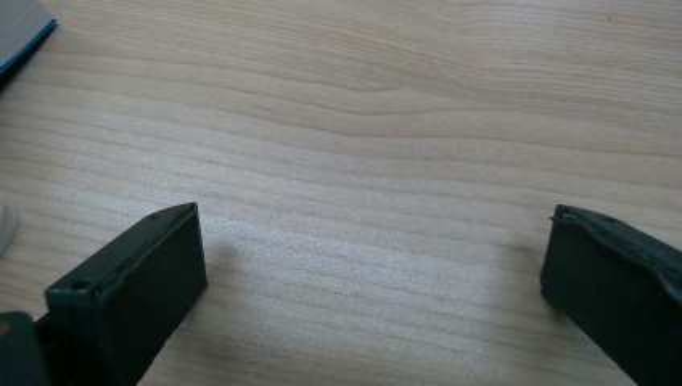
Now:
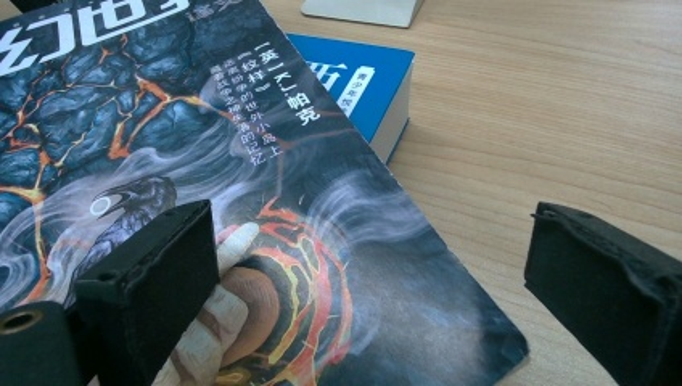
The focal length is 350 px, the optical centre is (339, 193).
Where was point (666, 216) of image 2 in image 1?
[330, 117]
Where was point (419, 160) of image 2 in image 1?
[56, 75]
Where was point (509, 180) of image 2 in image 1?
[164, 92]
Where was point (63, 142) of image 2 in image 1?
out of view
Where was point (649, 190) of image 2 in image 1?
[320, 88]
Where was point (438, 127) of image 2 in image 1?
[94, 31]
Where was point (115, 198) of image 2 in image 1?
out of view
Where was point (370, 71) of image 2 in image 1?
out of view
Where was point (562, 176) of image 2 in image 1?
[229, 80]
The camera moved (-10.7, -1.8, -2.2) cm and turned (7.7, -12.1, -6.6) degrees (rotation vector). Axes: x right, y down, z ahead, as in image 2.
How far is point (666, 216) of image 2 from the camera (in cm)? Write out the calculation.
In image 1: (330, 117)
Lens distortion: small
Without the rotation = (330, 117) rotated by (-7.7, 12.1, 6.6) degrees = (410, 168)
Shift in x = 410 - 666 = -256 px
Pixels from centre = 410 - 339 = 71 px
Depth = (focal length * move right - pixels from centre * move ahead) / shift = (350 * (-10.7) - 71 * (-2.2)) / (-256) = (-3745 - (-156.2)) / (-256) = -3588.8 / (-256) = 14.0 cm
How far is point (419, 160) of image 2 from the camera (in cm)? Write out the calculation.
In image 1: (56, 75)
Lens distortion: small
Without the rotation = (56, 75) rotated by (-7.7, 12.1, 6.6) degrees = (179, 114)
Shift in x = 179 - 419 = -240 px
Pixels from centre = 179 - 339 = -160 px
Depth = (focal length * move right - pixels from centre * move ahead) / shift = (350 * (-10.7) - (-160) * (-2.2)) / (-240) = (-3745 - 352) / (-240) = -4097 / (-240) = 17.1 cm
